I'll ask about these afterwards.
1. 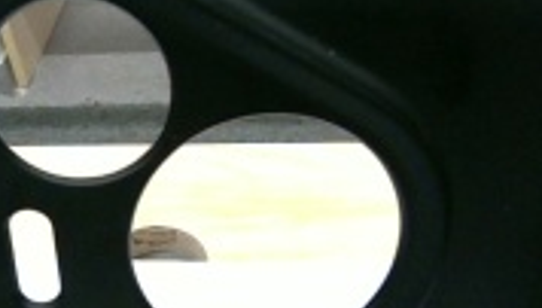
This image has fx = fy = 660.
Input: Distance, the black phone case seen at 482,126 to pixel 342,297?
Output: approx 0.185 meters
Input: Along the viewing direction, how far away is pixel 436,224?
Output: That's 0.077 meters.
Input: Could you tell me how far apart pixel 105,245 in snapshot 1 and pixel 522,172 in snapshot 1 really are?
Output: Best guess: 0.048 meters.
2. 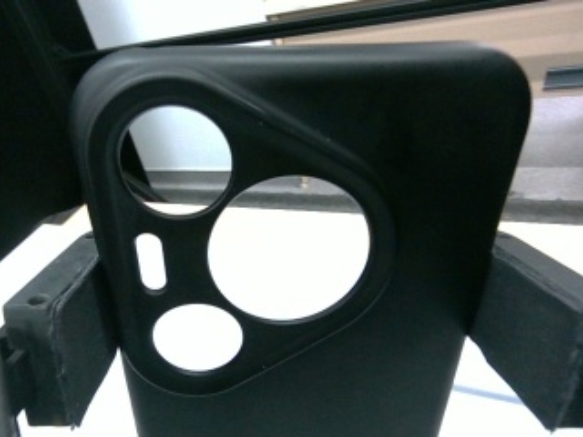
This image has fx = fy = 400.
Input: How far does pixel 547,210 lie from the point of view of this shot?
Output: 1.366 meters.
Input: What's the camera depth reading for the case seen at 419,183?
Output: Estimated at 0.075 meters.
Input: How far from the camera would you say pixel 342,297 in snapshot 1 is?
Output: Pixel 342,297 in snapshot 1 sits about 0.250 meters away.
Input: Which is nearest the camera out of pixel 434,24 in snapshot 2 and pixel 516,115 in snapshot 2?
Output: Going with pixel 516,115 in snapshot 2.
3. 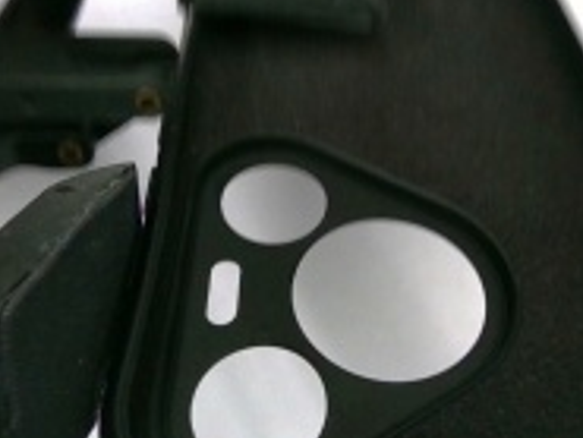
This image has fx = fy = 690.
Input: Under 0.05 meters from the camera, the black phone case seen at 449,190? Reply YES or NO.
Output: NO
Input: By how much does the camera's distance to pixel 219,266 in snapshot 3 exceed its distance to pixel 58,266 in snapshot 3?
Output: The gap is 0.027 meters.
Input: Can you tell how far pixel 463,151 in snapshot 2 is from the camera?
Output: It's about 0.074 meters away.
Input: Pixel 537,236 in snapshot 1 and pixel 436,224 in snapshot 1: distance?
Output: It comes to 0.012 meters.
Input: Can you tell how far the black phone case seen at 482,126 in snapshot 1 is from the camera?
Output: I'd estimate 0.074 meters.
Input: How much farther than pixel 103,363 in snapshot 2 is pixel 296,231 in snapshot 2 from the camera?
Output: About 0.430 meters further away.
